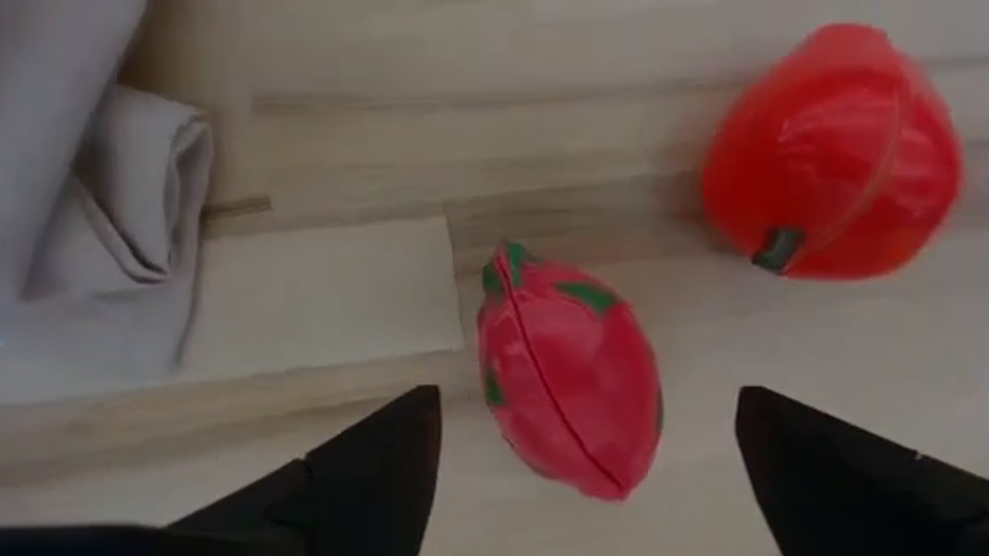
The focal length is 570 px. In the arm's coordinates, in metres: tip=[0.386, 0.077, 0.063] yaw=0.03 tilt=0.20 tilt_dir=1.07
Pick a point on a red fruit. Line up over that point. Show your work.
Red fruit: pixel (565, 352)
Where the gripper would land: (572, 382)
Gap right in the image: about -0.002 m
Gap up in the image: about 0.007 m
Image right, in the arm's axes = (cos(yaw), sin(yaw)) = (cos(0.03), sin(0.03)) = (1.000, 0.030)
Image up, in the arm's axes = (-sin(yaw), cos(yaw)) = (-0.030, 1.000)
Move = gap right * image right + gap up * image up = -0.002 * (1.000, 0.030) + 0.007 * (-0.030, 1.000) = (-0.002, 0.007) m
Goal = tip + move = (0.386, 0.077) + (-0.002, 0.007) = (0.384, 0.084) m
Distance to move = sqrt((-0.002)^2 + 0.007^2) = 0.007 m
Lined up to begin with (within 0.02 m)? 0.007 < 0.02, so yes
